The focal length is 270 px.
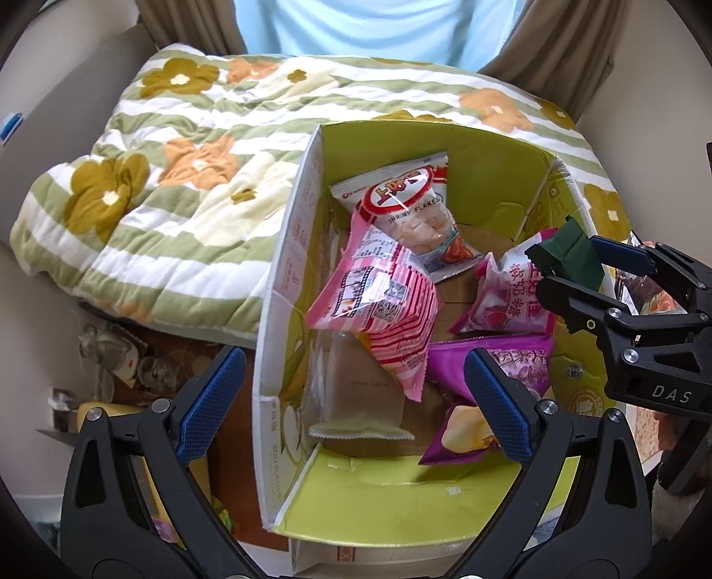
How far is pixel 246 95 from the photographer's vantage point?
70.7cm

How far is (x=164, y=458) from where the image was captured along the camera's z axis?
44mm

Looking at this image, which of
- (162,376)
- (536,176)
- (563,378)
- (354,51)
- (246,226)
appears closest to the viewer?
(563,378)

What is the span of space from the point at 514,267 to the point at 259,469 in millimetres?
250

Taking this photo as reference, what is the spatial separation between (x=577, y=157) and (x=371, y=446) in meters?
1.10

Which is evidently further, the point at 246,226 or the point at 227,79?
the point at 227,79

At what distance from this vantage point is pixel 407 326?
17.5 centimetres

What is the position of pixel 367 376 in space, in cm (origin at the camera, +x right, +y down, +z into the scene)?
(0.9, 8.1, 20.8)

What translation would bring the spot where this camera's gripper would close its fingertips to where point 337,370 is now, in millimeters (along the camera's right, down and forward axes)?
(-15, 43, 82)

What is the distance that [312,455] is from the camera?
192 millimetres

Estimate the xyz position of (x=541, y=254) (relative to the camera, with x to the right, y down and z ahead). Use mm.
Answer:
(96, -10, 118)

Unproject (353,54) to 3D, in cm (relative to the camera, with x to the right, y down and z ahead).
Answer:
(-0.9, -106.6, 102.1)

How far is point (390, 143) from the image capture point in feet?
0.76

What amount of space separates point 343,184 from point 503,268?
169 mm

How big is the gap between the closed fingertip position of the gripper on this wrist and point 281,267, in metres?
0.07

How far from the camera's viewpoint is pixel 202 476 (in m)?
0.62

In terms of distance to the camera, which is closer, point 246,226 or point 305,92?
point 246,226

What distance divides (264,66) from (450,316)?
107.0cm

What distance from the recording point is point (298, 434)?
6.80 inches

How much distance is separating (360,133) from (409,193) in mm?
70

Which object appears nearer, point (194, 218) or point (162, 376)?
point (194, 218)

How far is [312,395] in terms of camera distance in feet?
0.70

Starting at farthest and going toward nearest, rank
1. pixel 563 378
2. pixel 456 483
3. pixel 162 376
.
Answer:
pixel 162 376 > pixel 563 378 > pixel 456 483

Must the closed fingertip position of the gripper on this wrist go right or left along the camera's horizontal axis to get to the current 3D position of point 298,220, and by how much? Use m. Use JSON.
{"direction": "left", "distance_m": 0.039}

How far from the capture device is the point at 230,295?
447mm

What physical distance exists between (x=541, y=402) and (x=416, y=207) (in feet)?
0.62

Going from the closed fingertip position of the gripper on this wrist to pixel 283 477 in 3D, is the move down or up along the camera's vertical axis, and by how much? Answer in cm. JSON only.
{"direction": "down", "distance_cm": 9.2}
